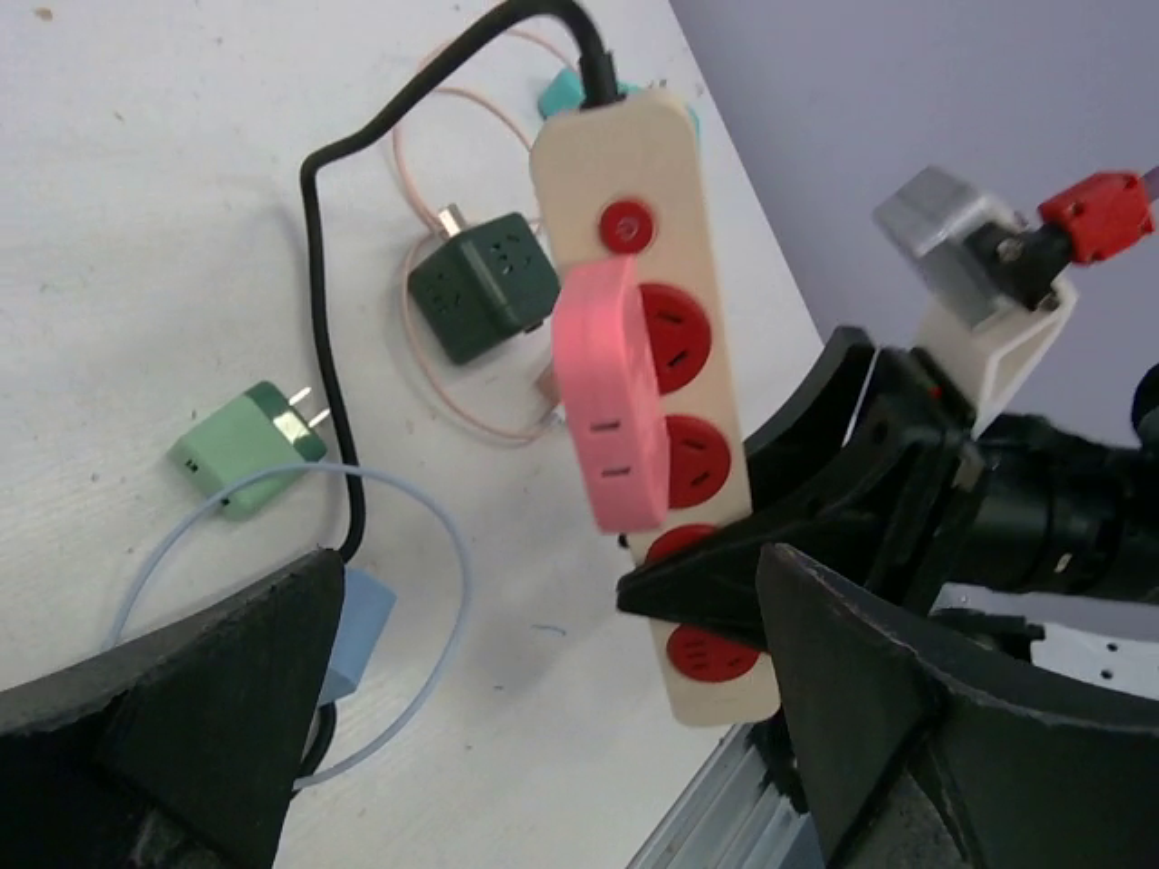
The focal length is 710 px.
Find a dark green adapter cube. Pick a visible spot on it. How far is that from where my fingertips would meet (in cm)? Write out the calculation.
Where the fingertips would meet: pixel (552, 557), depth ≈ 14.8 cm
Dark green adapter cube: pixel (486, 286), depth ≈ 35.3 cm
Ahead = object depth - fingertip depth = 35.3 - 14.8 = 20.5 cm
Right of the fingertips ≈ -4.4 cm
Down from the fingertips ≈ -10.1 cm
Distance = √(ahead² + right² + down²) = √(20.5² + (-4.4)² + (-10.1)²) = 23.3 cm
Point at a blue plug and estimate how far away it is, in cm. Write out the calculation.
Pixel: (354, 625)
Opposite edges: (348, 694), (373, 577)
Size in pixels = √((373 - 348)² + (694 - 577)²) = 120 px
True size ≈ 4.6 cm
Depth = focal length × true size / size in pixels = 710 × 4.6 / 120 = 27.2 cm
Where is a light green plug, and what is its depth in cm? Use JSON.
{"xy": [254, 464], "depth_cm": 28.3}
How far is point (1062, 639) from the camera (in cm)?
42.4
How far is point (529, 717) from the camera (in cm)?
36.9
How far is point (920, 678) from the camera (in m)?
0.082
